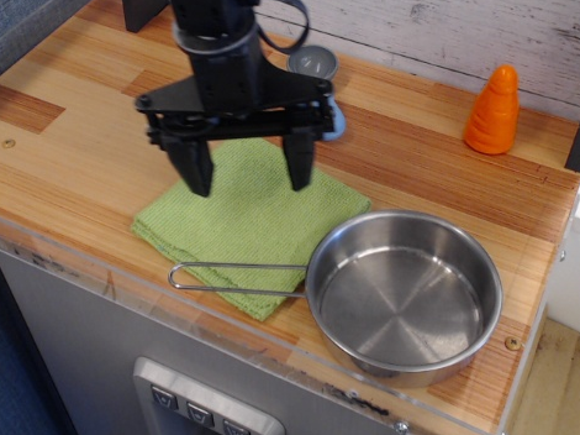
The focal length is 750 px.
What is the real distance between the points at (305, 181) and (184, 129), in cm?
7.2
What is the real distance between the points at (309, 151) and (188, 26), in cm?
9.4
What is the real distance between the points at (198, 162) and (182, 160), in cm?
1.1
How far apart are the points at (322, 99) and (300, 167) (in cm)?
4.5
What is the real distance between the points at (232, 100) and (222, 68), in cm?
2.1
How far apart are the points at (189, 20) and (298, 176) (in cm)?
11.2
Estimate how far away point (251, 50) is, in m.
0.367
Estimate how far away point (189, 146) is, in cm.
39.6
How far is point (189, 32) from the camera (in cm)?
34.8
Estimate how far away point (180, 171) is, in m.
0.411
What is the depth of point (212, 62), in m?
0.357
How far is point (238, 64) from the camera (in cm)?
35.8
